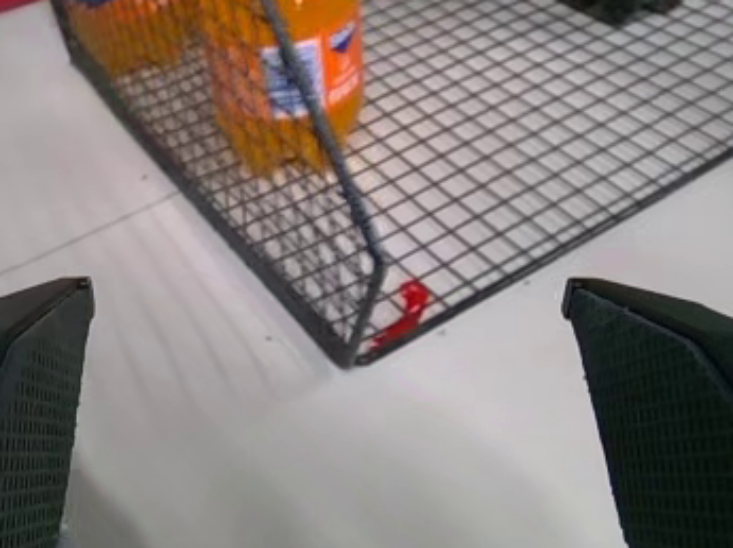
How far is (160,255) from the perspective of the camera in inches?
12.58

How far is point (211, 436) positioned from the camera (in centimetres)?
26.4

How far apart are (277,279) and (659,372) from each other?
0.22m

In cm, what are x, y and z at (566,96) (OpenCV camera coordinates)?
(8.6, -7.8, 37.8)

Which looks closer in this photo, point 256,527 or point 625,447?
point 625,447

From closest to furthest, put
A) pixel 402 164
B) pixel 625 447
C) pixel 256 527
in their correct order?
1. pixel 625 447
2. pixel 256 527
3. pixel 402 164

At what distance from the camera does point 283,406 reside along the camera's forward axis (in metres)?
0.27

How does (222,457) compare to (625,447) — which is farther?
(222,457)

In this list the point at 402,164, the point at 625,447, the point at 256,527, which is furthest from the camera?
the point at 402,164

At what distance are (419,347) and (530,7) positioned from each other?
0.747 ft

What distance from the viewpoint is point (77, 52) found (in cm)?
40.3

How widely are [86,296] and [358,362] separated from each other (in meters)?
0.18

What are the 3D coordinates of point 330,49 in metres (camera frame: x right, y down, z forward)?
(-0.013, -0.081, 0.302)

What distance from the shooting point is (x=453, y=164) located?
35.0 centimetres

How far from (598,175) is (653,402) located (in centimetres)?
26.3

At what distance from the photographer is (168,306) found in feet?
0.99

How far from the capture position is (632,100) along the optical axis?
0.37m

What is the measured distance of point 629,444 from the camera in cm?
9.5

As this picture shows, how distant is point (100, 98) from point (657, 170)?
0.25 metres

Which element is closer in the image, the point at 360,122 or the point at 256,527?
the point at 256,527

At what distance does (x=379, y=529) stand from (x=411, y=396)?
4.7cm

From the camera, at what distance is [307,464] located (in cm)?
25.6

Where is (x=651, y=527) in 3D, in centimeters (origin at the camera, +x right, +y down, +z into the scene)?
(2.8, 2.6, 9.1)
